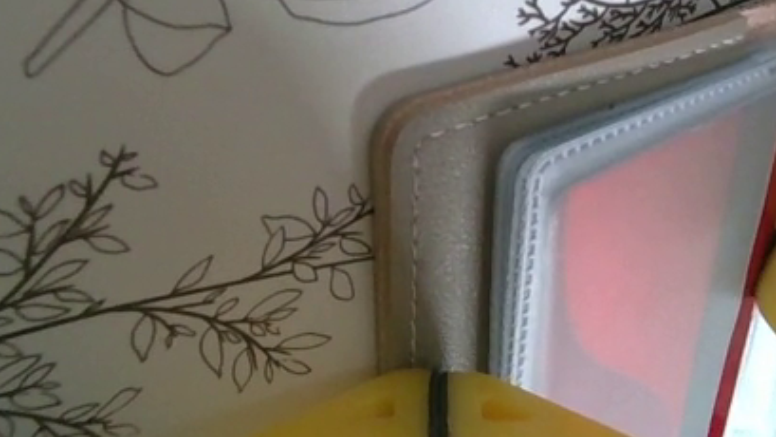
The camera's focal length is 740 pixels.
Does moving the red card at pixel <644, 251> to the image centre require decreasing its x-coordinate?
yes

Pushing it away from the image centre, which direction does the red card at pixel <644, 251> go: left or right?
right

